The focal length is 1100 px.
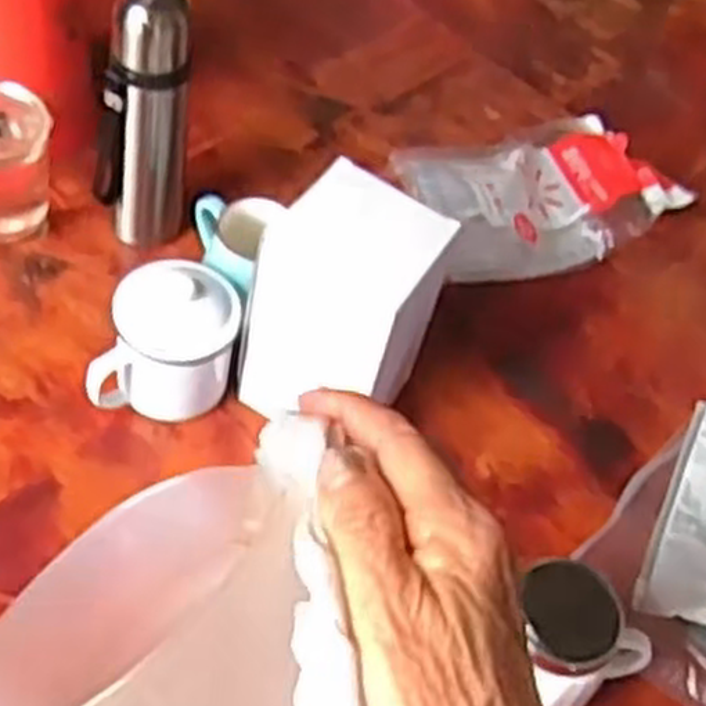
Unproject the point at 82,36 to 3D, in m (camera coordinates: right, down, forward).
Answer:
(-0.241, -0.281, 0.966)

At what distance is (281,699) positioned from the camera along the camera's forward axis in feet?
1.021

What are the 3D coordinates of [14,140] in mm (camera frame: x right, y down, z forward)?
(-281, -176, 907)

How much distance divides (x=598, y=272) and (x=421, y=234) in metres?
0.307

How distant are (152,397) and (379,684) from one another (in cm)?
57.8

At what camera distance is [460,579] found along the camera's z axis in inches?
12.31

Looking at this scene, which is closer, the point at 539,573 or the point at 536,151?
the point at 539,573

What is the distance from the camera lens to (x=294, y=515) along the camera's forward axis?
1.083ft

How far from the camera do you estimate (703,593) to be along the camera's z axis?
0.806 metres

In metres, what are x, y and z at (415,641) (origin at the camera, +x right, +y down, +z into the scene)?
(0.017, 0.078, 0.303)

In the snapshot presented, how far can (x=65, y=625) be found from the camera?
398mm

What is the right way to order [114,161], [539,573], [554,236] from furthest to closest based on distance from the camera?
[554,236] > [114,161] > [539,573]

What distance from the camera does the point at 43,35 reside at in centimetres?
92.8

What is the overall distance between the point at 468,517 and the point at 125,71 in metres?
0.616

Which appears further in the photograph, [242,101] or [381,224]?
[242,101]

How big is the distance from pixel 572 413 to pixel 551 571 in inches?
9.94

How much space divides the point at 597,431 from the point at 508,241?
196mm

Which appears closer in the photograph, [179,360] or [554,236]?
[179,360]

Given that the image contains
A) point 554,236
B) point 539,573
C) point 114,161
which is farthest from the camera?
point 554,236

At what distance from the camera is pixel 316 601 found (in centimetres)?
31.6

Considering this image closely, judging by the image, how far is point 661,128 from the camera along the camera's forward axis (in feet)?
3.999

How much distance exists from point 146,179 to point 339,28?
43.3 cm

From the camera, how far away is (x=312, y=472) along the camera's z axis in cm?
34.0
